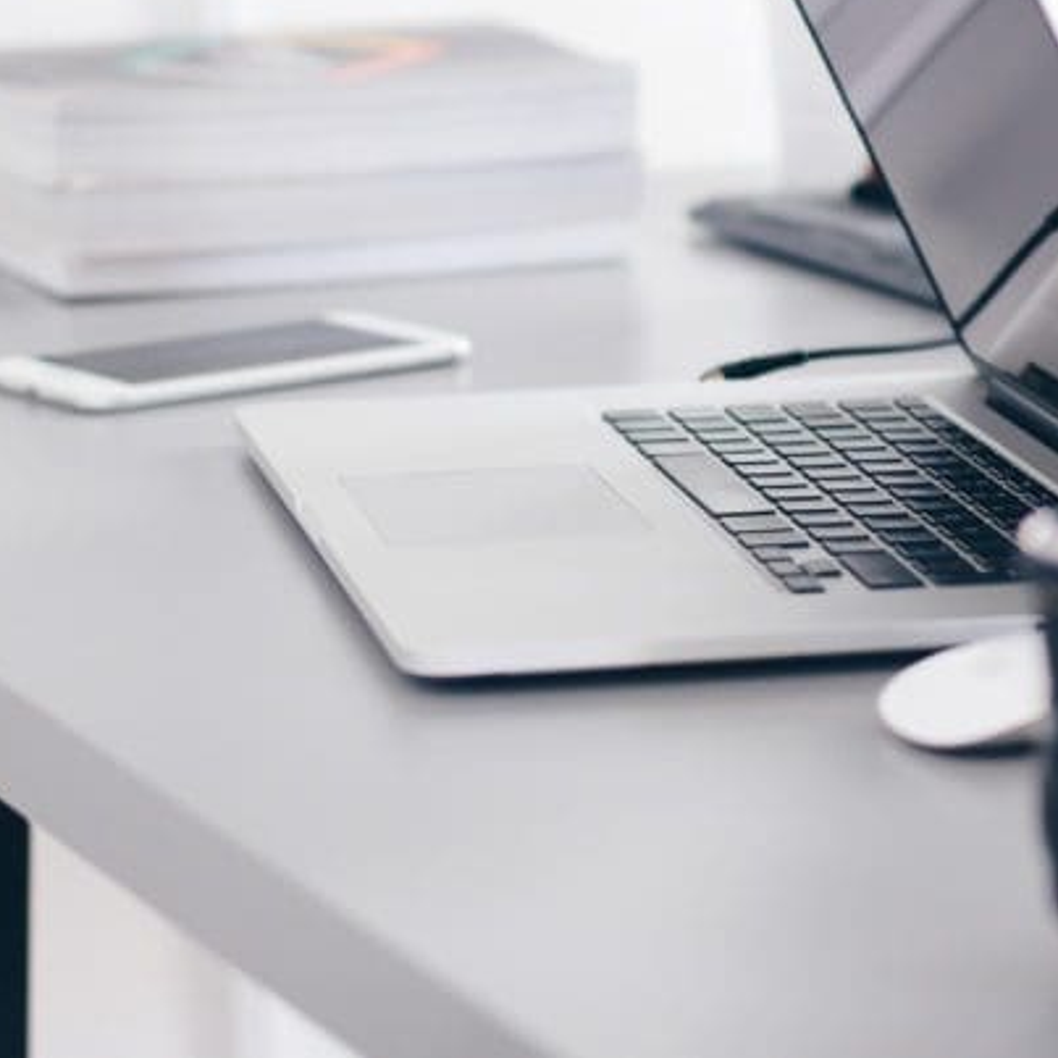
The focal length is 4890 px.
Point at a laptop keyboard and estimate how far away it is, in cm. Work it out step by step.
Location: (846, 489)
Opposite edges: (605, 416), (1051, 505)
Size in pixels = √((1051 - 605)² + (505 - 416)²) = 455 px
True size ≈ 11.3 cm
Depth = focal length · true size / size in pixels = 4890 · 11.3 / 455 = 121.4 cm
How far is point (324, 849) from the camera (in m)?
0.983
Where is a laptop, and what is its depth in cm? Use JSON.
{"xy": [823, 447], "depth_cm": 126.2}
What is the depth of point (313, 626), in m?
1.128
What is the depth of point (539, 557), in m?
1.139
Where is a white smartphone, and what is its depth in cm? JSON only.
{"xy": [227, 363], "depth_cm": 142.8}
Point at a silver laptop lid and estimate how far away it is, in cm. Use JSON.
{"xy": [977, 116], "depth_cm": 120.6}
